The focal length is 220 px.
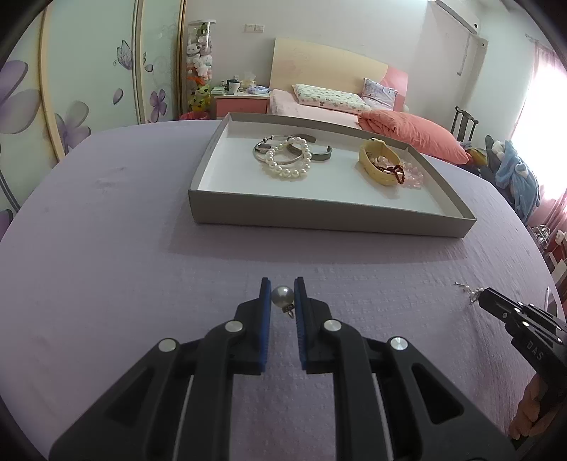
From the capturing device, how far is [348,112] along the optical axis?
62.88 inches

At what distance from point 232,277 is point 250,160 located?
0.16 metres

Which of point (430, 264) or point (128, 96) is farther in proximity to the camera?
point (128, 96)

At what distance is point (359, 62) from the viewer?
1.59 metres

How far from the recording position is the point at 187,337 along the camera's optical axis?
115 millimetres

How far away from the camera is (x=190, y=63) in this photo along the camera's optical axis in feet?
4.44

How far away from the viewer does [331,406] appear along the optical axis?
0.10 meters

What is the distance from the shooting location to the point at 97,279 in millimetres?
124

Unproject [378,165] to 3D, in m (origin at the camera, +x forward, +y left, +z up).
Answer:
(0.295, -0.144, 0.100)

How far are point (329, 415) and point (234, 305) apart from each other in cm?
9.5

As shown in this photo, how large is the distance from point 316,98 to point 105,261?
180.2 centimetres

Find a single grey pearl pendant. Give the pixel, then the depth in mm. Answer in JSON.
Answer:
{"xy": [282, 295], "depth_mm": 113}

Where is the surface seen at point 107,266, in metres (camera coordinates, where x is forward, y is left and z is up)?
(0.134, 0.143, -0.028)

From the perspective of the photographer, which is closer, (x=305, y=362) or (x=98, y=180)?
(x=305, y=362)

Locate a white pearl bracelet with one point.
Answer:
(288, 159)

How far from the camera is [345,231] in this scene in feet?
0.65

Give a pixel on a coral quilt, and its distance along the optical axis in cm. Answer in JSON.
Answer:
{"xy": [414, 133], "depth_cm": 101.0}

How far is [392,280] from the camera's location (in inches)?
6.55

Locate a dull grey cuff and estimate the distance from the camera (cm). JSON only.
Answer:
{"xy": [321, 156], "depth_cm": 28.1}

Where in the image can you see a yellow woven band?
(377, 166)

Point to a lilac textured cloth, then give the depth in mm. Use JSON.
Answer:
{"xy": [124, 230], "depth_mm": 161}

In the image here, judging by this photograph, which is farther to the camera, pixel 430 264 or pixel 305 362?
pixel 430 264

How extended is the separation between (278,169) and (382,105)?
2.21 meters
